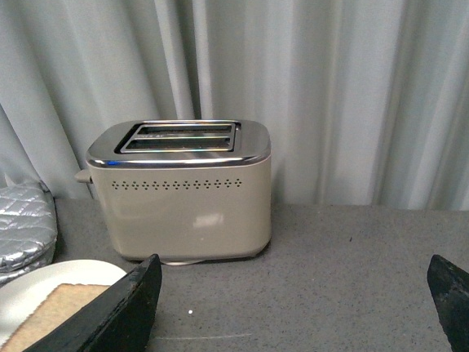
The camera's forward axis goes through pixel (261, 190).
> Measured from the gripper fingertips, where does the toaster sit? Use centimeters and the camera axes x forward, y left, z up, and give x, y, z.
(32.6, 11.0, 1.5)
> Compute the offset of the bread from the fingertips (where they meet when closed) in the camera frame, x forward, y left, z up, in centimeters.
(22.8, 22.0, -10.3)
